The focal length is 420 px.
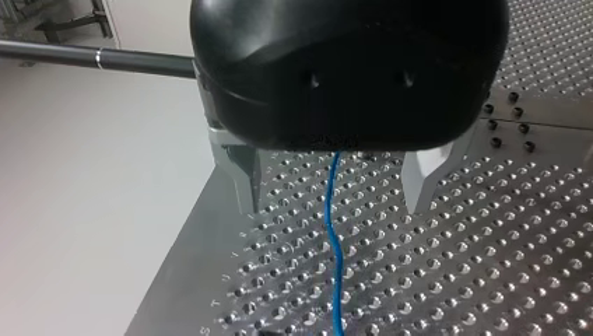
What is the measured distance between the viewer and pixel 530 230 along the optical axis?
1.088 feet

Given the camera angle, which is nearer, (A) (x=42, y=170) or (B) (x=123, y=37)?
(A) (x=42, y=170)

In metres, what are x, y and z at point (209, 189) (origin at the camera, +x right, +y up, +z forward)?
(-0.080, -0.007, 0.367)

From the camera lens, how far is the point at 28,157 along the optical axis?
4.840 feet

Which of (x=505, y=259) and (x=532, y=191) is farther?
(x=532, y=191)

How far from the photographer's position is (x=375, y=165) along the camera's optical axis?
389 millimetres

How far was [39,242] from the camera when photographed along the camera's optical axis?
1223 millimetres

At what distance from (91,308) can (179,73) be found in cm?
76.4

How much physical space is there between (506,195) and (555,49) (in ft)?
1.03

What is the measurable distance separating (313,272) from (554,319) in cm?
15.8

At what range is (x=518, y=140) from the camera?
1.365ft

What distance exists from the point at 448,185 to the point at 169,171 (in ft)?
3.92

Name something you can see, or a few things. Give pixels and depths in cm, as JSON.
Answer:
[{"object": "shiny perforated table", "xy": [453, 268], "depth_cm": 30.7}]

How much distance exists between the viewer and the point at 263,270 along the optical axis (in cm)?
29.9

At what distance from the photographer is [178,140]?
60.19 inches

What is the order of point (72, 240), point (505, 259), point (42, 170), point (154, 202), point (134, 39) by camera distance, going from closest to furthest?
point (505, 259)
point (72, 240)
point (154, 202)
point (42, 170)
point (134, 39)

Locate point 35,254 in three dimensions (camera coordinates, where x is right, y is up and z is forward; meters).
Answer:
(-0.746, -0.205, 1.197)

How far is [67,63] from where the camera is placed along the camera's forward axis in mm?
622
